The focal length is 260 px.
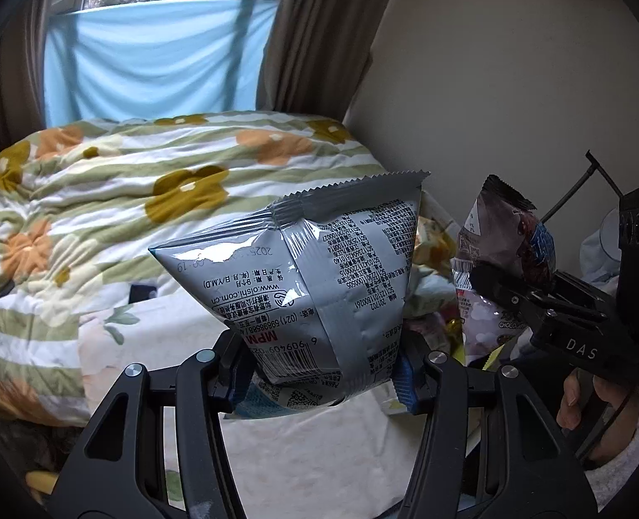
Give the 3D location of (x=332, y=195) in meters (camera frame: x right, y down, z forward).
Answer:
(0.005, -0.023, 0.090)

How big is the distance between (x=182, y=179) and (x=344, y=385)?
0.809 m

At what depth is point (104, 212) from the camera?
0.559 m

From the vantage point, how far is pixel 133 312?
0.310m

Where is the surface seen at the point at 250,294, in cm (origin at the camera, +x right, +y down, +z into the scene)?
(-2.1, 1.1, 7.6)

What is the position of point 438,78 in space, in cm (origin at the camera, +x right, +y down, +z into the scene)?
(51.0, -76.1, 80.4)

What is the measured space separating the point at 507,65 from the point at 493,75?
7.8 centimetres

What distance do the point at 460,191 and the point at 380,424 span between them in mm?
923

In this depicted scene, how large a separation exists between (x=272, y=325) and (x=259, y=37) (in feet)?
4.895

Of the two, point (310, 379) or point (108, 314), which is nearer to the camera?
point (310, 379)

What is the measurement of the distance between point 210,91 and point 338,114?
2.523 feet

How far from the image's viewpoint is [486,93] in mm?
657

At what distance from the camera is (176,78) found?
0.919 meters

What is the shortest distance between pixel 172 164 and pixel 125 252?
1.153 ft

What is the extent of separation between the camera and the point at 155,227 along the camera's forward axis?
0.594 m

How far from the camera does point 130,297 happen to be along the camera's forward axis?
18.91 inches

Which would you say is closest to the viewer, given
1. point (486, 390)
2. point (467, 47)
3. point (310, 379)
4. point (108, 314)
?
point (486, 390)

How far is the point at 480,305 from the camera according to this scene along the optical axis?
138 millimetres

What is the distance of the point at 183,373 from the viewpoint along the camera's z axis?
0.224 feet

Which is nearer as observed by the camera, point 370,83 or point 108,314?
point 108,314

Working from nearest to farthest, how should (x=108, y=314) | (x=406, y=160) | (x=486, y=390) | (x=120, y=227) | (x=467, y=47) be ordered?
(x=486, y=390) → (x=108, y=314) → (x=120, y=227) → (x=467, y=47) → (x=406, y=160)

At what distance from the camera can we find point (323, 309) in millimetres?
77

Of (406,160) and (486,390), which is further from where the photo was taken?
(406,160)
